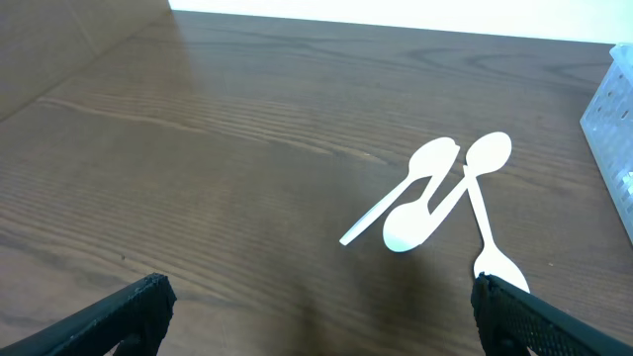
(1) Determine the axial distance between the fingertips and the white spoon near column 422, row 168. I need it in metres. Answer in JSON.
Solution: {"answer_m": 0.237}
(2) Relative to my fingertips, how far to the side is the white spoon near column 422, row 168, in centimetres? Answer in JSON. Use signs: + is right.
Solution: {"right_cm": 11.0}
